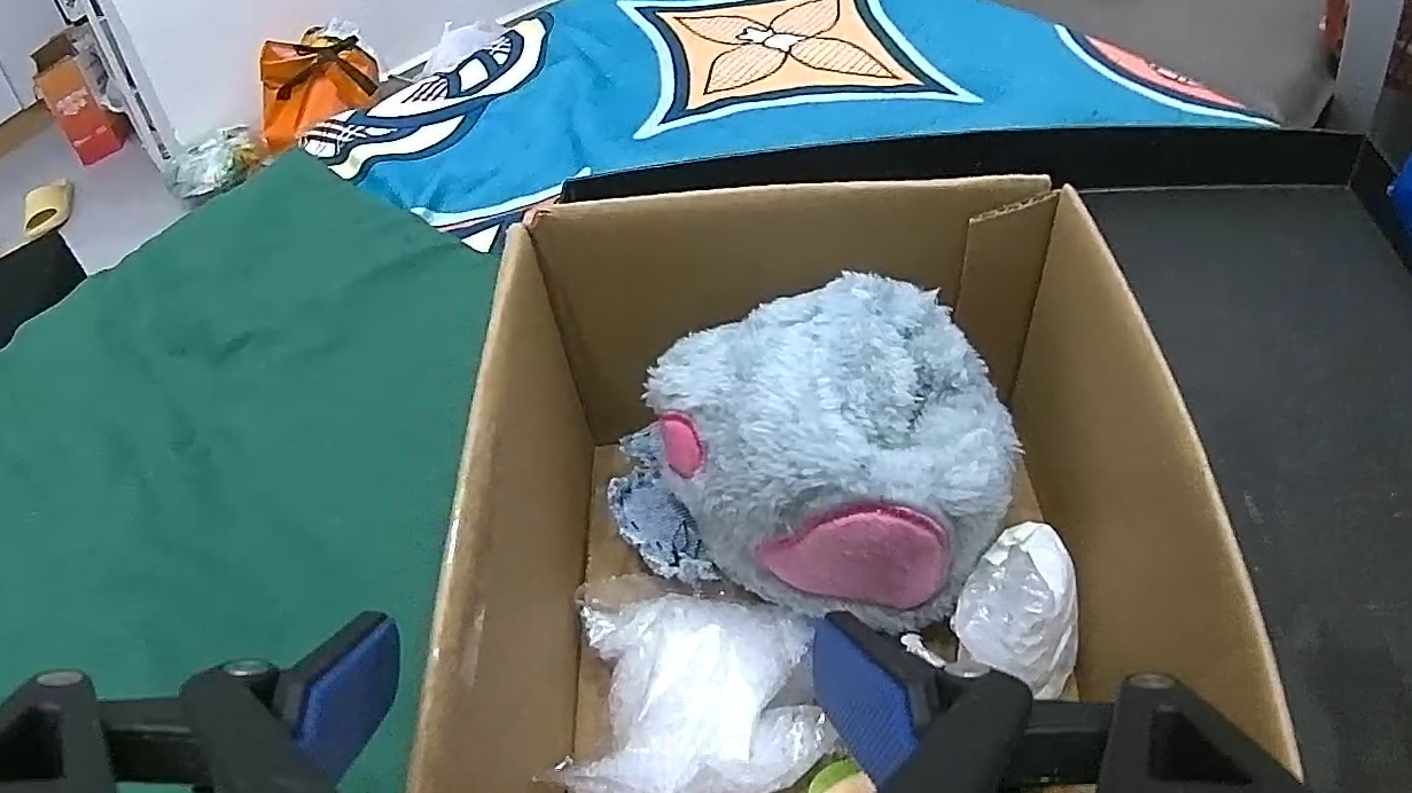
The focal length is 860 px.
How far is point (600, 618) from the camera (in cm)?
22.8
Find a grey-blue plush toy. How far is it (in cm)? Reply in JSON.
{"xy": [834, 438], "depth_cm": 18.0}
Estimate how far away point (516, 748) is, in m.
0.174
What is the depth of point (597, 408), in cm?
27.2
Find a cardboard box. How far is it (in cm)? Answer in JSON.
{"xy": [496, 460], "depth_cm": 18.0}
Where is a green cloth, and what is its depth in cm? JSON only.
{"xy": [46, 484], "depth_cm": 35.1}
